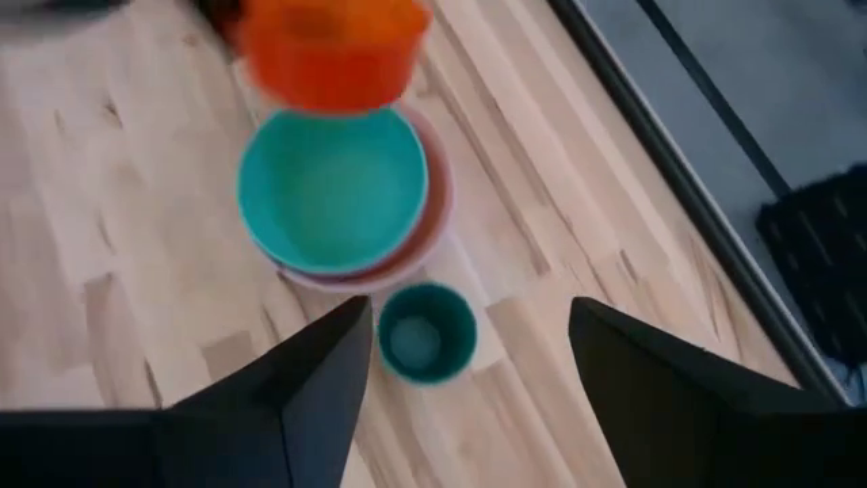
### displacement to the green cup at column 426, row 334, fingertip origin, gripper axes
left by 17 millimetres, down by 167 millimetres, forward by 262 millimetres

